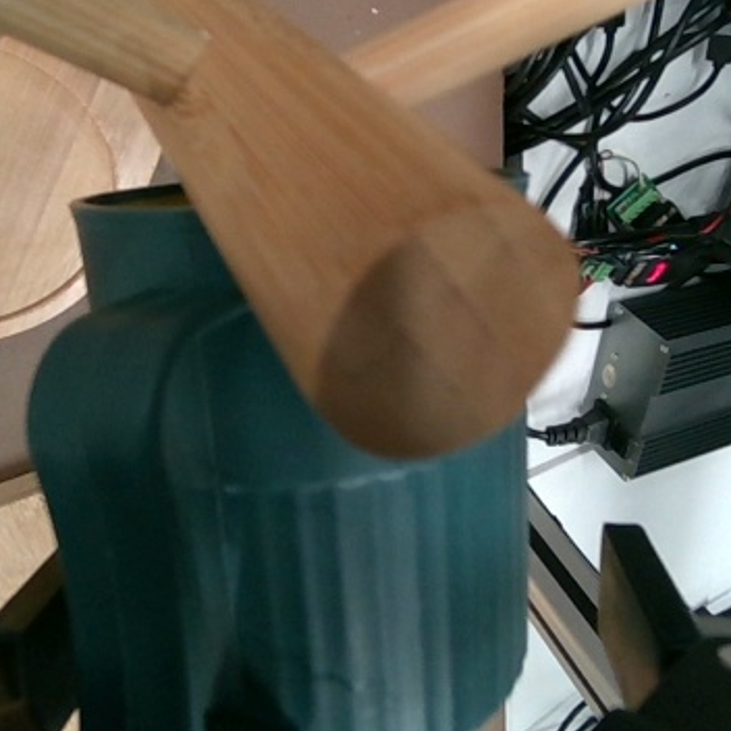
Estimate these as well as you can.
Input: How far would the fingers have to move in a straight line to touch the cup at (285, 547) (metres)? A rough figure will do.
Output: 0.08 metres
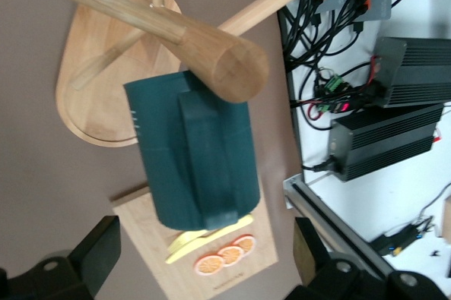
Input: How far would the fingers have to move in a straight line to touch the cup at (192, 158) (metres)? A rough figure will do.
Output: 0.06 metres
